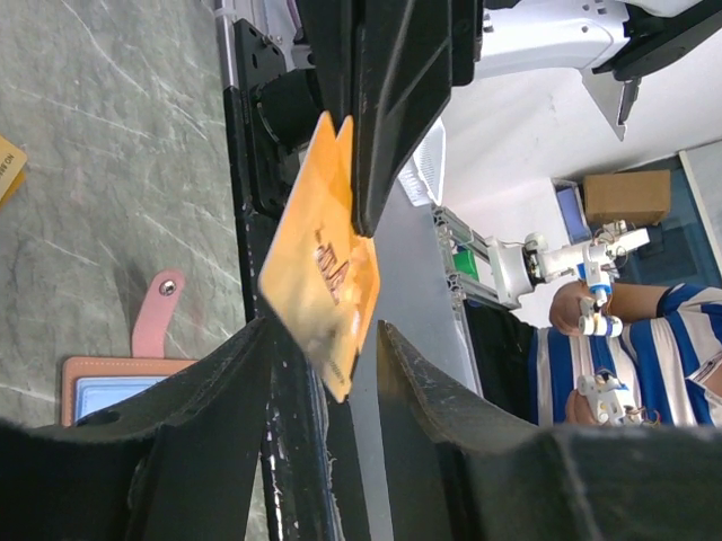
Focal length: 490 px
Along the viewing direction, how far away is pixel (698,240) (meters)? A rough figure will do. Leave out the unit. 2.26
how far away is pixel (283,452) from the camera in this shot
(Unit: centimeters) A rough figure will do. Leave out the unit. 36
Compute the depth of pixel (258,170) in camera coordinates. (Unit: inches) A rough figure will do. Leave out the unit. 16
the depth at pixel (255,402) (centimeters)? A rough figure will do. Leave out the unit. 12
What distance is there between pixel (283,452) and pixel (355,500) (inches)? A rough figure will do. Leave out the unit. 4
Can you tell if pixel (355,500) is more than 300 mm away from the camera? yes
